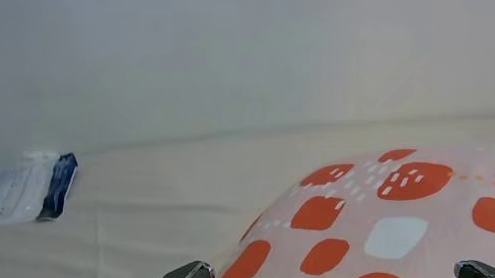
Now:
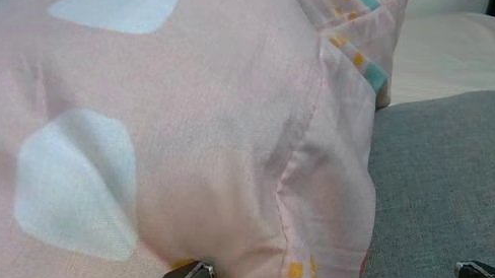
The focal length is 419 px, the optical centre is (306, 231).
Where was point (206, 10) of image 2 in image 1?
out of view
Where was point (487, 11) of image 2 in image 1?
out of view
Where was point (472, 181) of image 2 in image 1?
out of view
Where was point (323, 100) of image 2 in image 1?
out of view
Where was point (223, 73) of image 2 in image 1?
out of view
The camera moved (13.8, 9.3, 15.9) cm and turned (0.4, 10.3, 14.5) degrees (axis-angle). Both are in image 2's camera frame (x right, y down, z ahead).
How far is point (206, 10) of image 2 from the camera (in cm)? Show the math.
In image 1: out of view, so can't triangulate
Depth by eye: about 13.3 cm
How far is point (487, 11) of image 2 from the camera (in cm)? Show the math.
In image 1: out of view, so can't triangulate
Depth by eye: about 121.9 cm
